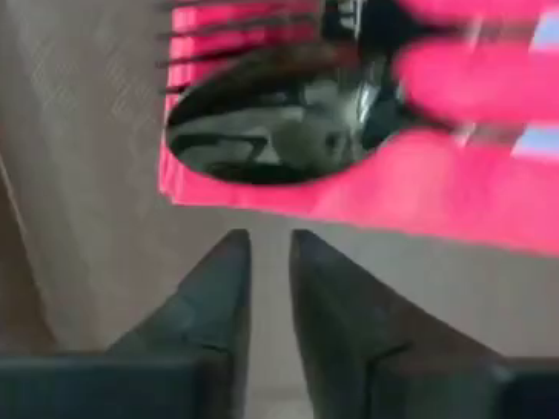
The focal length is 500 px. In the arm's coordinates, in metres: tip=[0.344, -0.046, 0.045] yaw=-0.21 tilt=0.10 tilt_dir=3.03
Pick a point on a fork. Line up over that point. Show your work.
Fork: at (386, 19)
Spot straight below the gripper: (278, 203)
Error right in the image ≈ 0.024 m
Error up in the image ≈ 0.049 m
Image right, in the arm's axes = (cos(yaw), sin(yaw)) = (cos(-0.21), sin(-0.21)) = (0.978, -0.208)
Image up, in the arm's axes = (-sin(yaw), cos(yaw)) = (0.208, 0.978)
Move = error right · image right + error up · image up = 0.024 · (0.978, -0.208) + 0.049 · (0.208, 0.978) = (0.034, 0.043) m
New position = tip + move = (0.344, -0.046) + (0.034, 0.043) = (0.378, -0.003) m
Length of the move = √(0.034² + 0.043²) = 0.055 m
Lined up to begin with (within 0.02 m)? 0.055 ≥ 0.02, so no
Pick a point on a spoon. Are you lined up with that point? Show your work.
Spoon: at (264, 134)
Spot straight below the gripper: (278, 203)
Error right in the image ≈ -0.004 m
Error up in the image ≈ 0.023 m
Image right, in the arm's axes = (cos(yaw), sin(yaw)) = (cos(-0.21), sin(-0.21)) = (0.978, -0.208)
Image up, in the arm's axes = (-sin(yaw), cos(yaw)) = (0.208, 0.978)
Move = error right · image right + error up · image up = -0.004 · (0.978, -0.208) + 0.023 · (0.208, 0.978) = (0.001, 0.023) m
New position = tip + move = (0.344, -0.046) + (0.001, 0.023) = (0.345, -0.023) m
Length of the move = √(0.001² + 0.023²) = 0.023 m
Lined up (within 0.02 m)? 0.023 ≥ 0.02, so no
